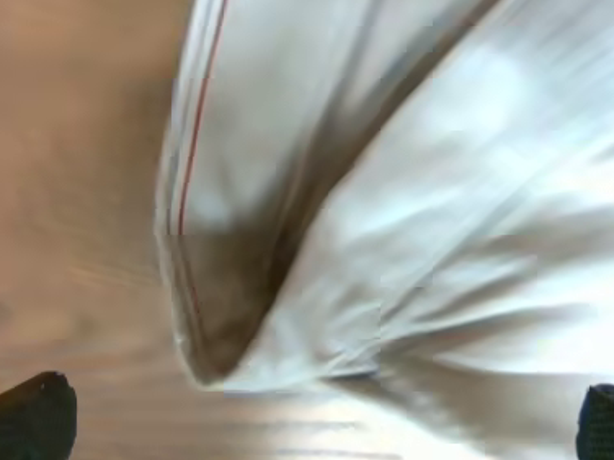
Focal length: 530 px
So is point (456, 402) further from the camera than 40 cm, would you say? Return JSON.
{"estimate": false}

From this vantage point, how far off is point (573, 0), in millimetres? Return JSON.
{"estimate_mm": 127}

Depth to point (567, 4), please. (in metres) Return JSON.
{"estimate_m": 0.127}

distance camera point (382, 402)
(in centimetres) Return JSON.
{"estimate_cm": 19.1}

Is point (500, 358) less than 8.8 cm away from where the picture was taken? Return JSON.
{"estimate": false}

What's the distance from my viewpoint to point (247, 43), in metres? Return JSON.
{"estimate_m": 0.143}

